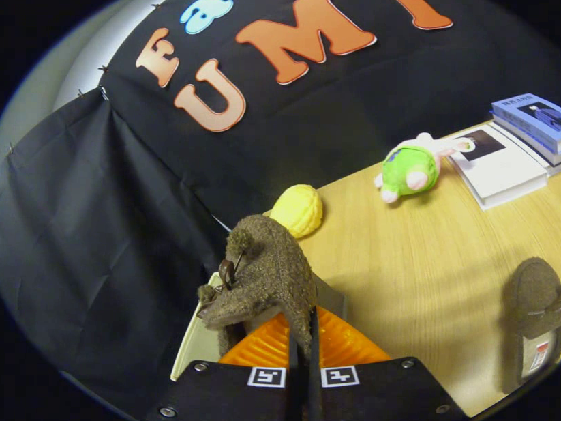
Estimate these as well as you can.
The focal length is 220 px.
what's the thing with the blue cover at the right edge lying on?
a stack of white books or boxes
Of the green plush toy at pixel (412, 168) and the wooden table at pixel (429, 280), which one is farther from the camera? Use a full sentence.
Between the wooden table at pixel (429, 280) and the green plush toy at pixel (412, 168), the one lying at greater depth is the green plush toy.
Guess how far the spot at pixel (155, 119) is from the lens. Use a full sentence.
The photo places the spot at pixel (155, 119) at a depth of 0.918 metres.
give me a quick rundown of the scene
A gripper with orange fingers is holding a fuzzy brown item over a pale bin beside a light wood table. On the table are a yellow ball-like object, a green and white plush, a stack of books or boxes, and a brown shoe-like item at the right. Black sheeting with orange letters hangs behind it all.
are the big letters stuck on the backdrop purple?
no, they're orange
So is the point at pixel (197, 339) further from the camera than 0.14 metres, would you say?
yes
